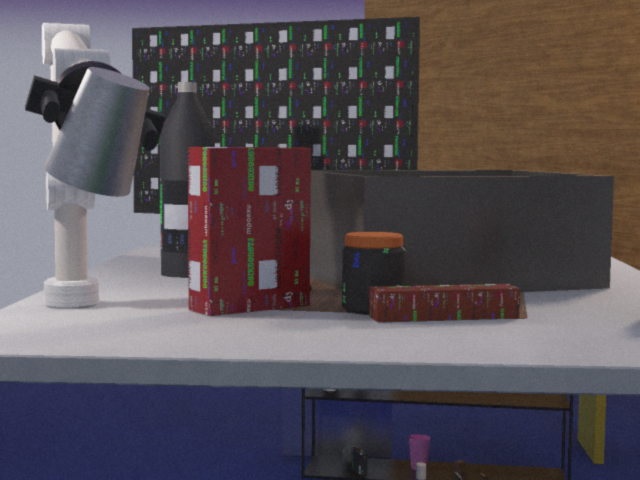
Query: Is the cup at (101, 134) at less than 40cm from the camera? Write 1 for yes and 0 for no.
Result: 0
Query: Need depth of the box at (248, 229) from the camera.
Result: It's 130cm away.
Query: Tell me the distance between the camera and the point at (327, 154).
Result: About 184cm from the camera.
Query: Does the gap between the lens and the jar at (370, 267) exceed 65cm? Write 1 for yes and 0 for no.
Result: 1
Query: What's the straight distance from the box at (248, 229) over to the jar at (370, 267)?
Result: Roughly 16cm.
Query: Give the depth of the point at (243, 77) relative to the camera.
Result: 189cm from the camera.
